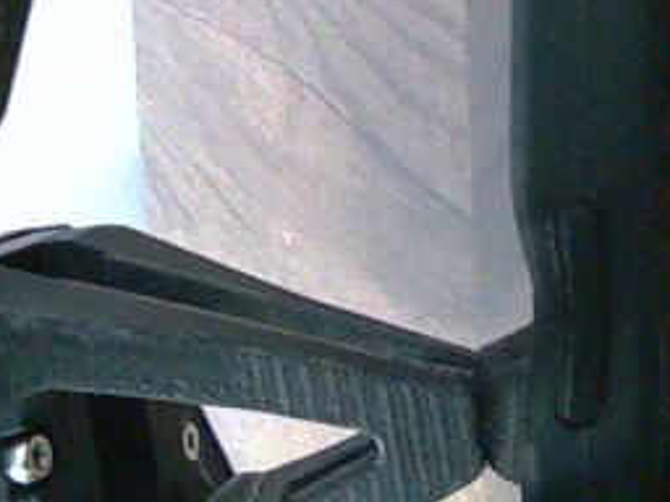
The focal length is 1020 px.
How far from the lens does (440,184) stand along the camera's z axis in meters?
0.204

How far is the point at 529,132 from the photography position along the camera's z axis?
8.1 centimetres

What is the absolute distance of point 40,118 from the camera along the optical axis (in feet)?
1.865

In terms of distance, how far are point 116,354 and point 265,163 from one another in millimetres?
179

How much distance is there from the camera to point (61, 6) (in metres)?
0.547

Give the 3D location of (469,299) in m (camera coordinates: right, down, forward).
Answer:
(0.026, 0.009, 0.199)

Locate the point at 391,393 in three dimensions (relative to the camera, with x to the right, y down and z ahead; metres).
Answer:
(0.008, 0.020, 0.147)

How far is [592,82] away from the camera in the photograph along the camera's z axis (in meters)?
0.079

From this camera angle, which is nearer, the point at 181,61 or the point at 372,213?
the point at 372,213

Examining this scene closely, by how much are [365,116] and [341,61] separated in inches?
0.67

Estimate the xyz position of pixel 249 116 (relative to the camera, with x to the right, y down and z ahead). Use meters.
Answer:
(-0.027, -0.043, 0.330)

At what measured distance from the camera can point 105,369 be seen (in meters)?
0.145

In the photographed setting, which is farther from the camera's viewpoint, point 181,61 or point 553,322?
point 181,61

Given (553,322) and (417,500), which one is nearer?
(553,322)

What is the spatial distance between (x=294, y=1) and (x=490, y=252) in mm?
115

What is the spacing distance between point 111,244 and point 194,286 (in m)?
0.019

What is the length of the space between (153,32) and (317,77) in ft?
0.713

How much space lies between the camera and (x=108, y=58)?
22.33 inches

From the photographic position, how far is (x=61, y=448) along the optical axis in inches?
6.20

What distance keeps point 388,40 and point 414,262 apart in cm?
4.8

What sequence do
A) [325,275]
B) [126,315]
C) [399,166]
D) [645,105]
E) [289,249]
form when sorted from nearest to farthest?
[645,105] < [126,315] < [399,166] < [325,275] < [289,249]

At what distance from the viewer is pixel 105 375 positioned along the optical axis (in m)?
0.145

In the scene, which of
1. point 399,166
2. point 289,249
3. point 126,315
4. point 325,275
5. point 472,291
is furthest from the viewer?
point 289,249
